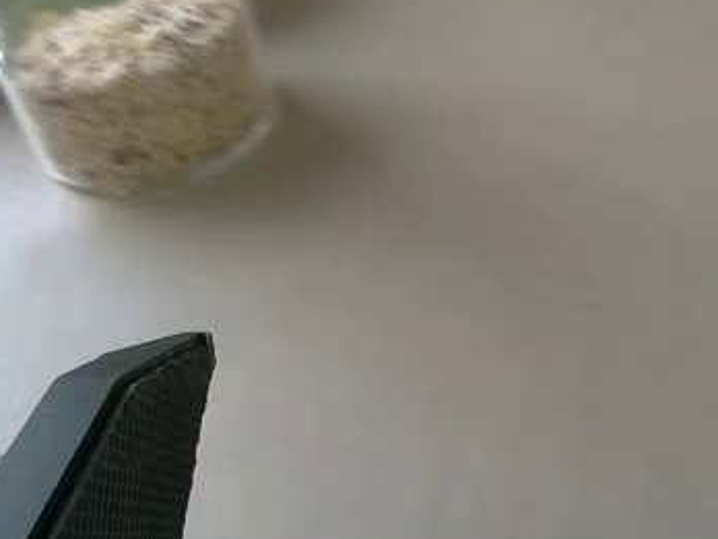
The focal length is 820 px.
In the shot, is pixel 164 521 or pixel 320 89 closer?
pixel 164 521

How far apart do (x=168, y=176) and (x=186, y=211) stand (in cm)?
1.4

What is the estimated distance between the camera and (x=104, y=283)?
175 millimetres

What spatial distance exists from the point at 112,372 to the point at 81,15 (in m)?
0.15

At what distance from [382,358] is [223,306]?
3.7 centimetres

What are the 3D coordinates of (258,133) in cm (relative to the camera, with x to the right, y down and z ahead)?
(-2.4, -3.3, 20.5)

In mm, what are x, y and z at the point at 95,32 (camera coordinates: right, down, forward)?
(-61, -55, 195)

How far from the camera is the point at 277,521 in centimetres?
12.3

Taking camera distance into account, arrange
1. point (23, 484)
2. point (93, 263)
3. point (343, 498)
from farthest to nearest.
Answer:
point (93, 263), point (343, 498), point (23, 484)

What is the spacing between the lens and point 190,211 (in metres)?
0.19

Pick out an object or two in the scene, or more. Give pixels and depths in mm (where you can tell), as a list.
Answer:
- oatmeal (139,79): 186 mm
- glass mug (118,15)

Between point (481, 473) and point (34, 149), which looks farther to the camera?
point (34, 149)

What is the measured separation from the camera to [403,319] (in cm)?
15.2

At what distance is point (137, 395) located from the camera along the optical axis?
7.9 centimetres

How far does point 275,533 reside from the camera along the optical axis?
0.398 feet

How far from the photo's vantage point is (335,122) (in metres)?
0.21

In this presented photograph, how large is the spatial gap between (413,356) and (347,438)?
0.02m

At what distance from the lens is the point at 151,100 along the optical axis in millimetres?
188
